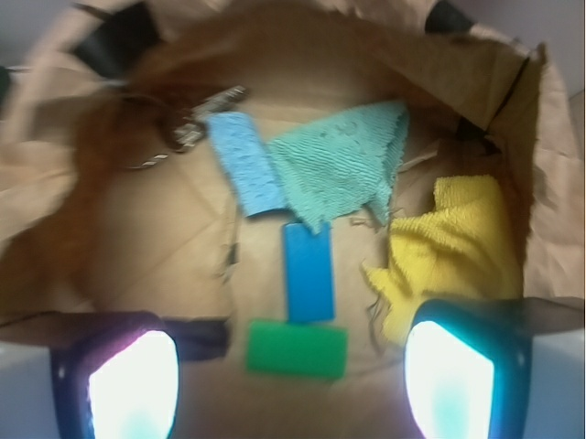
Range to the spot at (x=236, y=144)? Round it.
Looks like 20cm.
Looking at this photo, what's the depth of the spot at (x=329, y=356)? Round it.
About 19cm from the camera.
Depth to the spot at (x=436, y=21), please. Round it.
I'd say 12cm.
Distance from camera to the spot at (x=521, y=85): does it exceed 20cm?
No.
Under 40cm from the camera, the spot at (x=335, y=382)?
Yes.
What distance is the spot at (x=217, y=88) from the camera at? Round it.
It's 21cm away.
